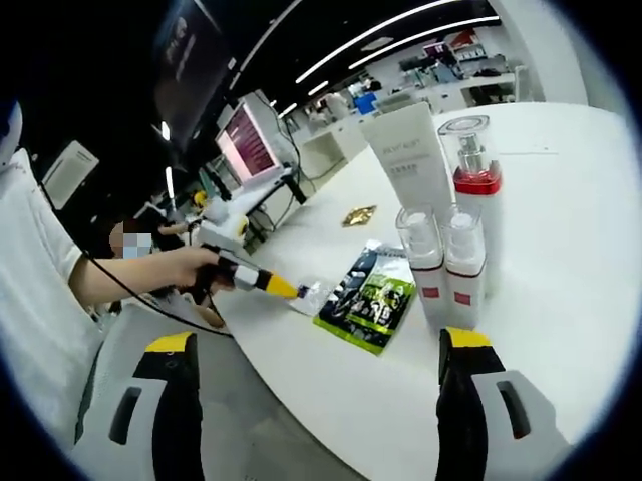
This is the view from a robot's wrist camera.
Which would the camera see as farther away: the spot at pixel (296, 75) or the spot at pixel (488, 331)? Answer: The spot at pixel (296, 75)
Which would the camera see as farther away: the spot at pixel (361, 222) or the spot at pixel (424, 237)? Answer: The spot at pixel (361, 222)
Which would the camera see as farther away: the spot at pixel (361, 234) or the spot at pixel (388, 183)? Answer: The spot at pixel (388, 183)
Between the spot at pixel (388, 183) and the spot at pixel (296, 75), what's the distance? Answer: 532.2 centimeters
